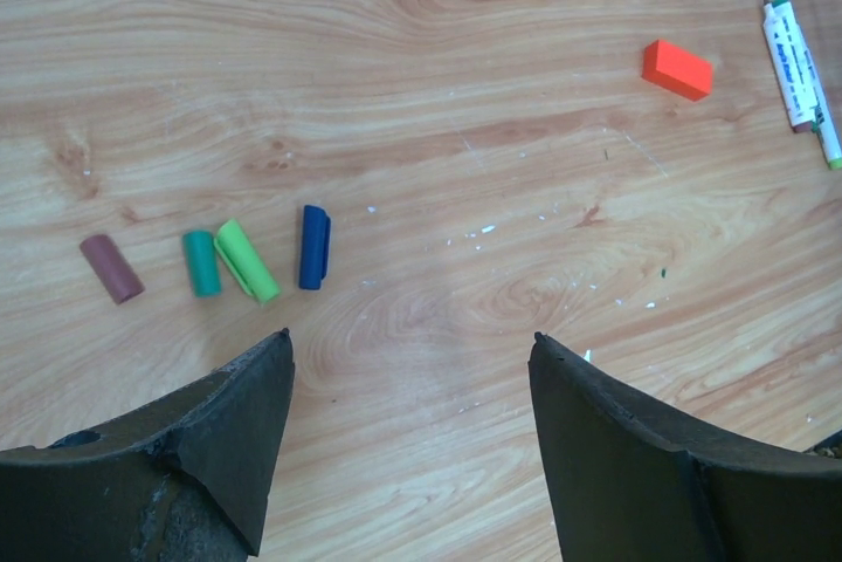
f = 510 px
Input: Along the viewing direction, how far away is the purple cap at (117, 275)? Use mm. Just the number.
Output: 221
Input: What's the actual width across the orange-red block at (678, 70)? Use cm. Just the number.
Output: 2.9
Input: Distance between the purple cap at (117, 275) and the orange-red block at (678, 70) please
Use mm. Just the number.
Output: 367
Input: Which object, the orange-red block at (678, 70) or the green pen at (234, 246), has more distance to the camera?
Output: orange-red block
